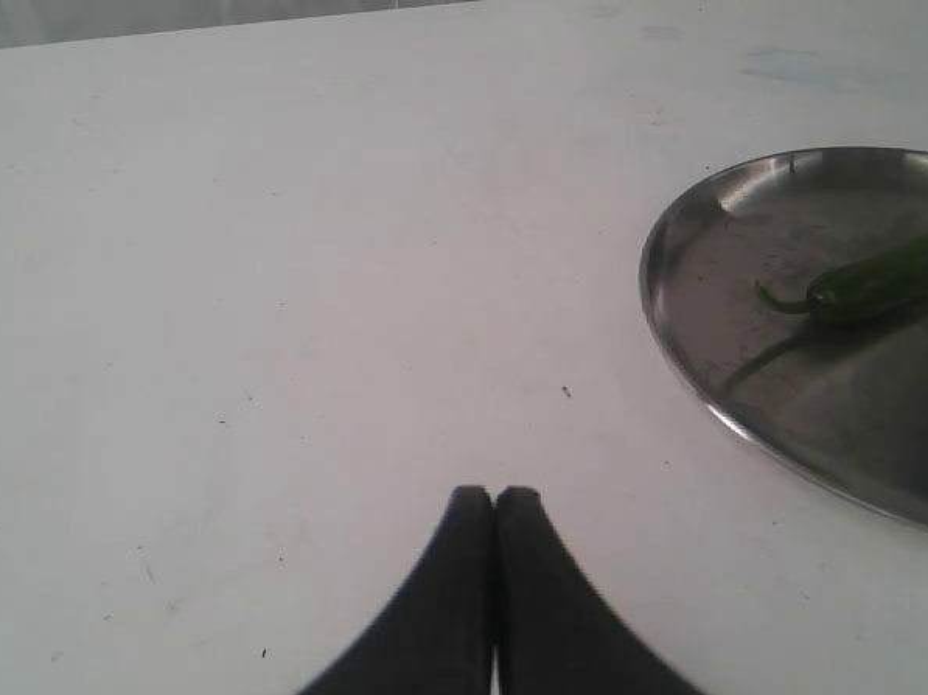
**Question:** Can you tell me the distance from the gripper's fingers to the dull silver plate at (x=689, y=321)? In millimetres, please.
**Answer:** 241

**Question:** Robot, is the dark green chili pepper under 530 mm from your finger tips?
**Answer:** Yep.

